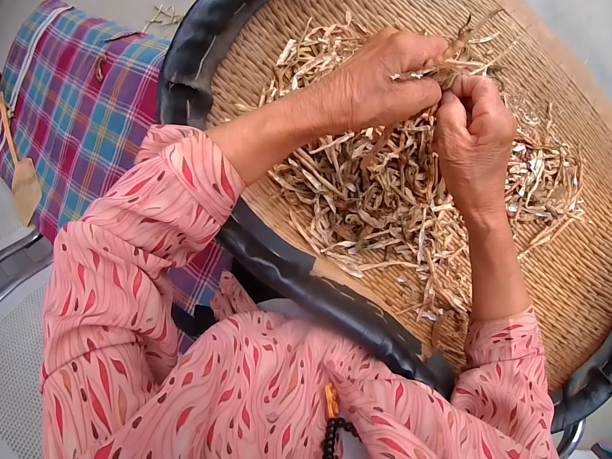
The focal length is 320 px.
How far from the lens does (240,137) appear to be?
197 mm

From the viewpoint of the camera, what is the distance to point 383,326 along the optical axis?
10.86 inches

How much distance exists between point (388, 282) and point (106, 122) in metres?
0.548

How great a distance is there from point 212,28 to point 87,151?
42.4 centimetres

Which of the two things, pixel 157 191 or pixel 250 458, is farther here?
pixel 157 191

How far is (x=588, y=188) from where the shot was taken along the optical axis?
34.7 cm

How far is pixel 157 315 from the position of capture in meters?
0.191

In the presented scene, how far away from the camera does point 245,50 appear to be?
12.13 inches

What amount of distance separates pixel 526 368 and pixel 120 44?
0.792m

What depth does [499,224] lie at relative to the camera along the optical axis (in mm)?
223

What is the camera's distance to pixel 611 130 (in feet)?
1.061

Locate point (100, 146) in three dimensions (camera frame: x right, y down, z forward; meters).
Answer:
(-0.391, -0.145, 0.496)

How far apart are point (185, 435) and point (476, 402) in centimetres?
25.0

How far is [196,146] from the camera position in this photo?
0.193 m

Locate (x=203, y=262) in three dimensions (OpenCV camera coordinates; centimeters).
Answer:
(-17.8, 5.7, 53.6)

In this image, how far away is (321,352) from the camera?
0.262 m

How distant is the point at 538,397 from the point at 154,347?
33.3cm

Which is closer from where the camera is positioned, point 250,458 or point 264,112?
point 250,458

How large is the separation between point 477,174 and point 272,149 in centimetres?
14.7

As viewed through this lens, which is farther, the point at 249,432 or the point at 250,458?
the point at 249,432

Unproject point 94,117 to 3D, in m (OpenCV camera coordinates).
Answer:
(-0.410, -0.198, 0.481)
